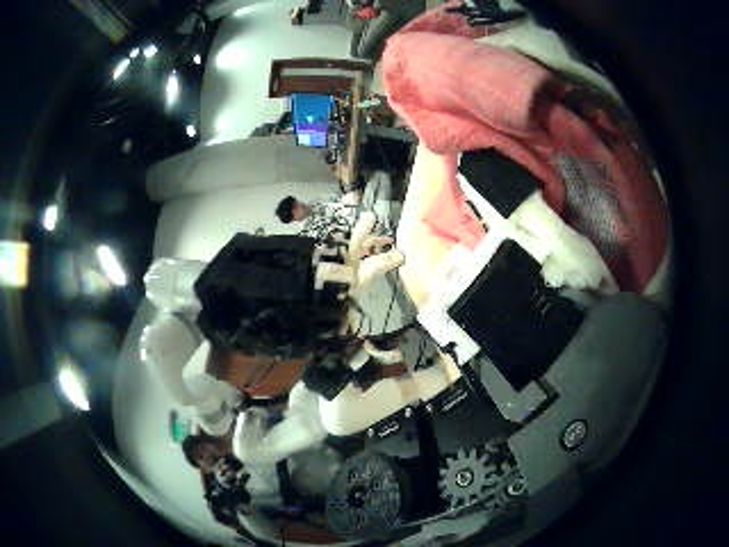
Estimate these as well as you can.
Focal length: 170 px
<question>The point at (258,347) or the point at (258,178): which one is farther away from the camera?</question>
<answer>The point at (258,178)</answer>
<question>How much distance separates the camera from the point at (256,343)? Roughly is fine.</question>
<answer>0.14 m</answer>
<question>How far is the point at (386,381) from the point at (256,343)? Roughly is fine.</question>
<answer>0.28 m</answer>
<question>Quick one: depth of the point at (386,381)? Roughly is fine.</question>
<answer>0.31 m</answer>
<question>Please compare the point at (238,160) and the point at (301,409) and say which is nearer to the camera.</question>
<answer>The point at (301,409)</answer>
